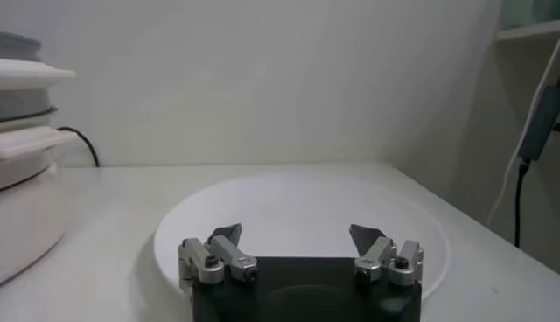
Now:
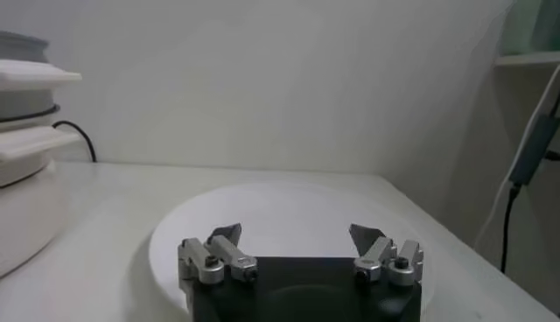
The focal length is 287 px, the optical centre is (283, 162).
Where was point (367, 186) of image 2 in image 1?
[373, 172]
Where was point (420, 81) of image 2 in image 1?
[420, 62]
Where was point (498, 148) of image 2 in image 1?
[504, 125]
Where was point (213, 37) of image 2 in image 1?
[207, 31]
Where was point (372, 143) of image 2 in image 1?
[375, 129]
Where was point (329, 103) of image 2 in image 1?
[329, 91]
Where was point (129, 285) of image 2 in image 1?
[139, 281]
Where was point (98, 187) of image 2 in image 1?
[102, 190]
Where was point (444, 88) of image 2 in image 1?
[444, 68]
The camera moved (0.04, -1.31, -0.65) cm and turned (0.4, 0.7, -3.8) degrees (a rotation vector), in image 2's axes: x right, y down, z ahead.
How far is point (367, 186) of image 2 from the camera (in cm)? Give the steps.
In image 1: (373, 172)
Lens distortion: small
With the camera's turn undone = (373, 172) rotated by (-0.4, -0.7, 3.8) degrees = (368, 180)
Disparity in y = 180 - 186 = -6 px, too small to triangulate
Depth by eye ≈ 59.4 cm
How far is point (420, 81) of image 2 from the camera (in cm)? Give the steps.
In image 1: (420, 62)
Lens distortion: small
With the camera's turn undone = (420, 62) rotated by (-0.4, -0.7, 3.8) degrees = (422, 74)
Disparity in y = 74 - 81 = -7 px, too small to triangulate
Depth by eye ≈ 62.0 cm
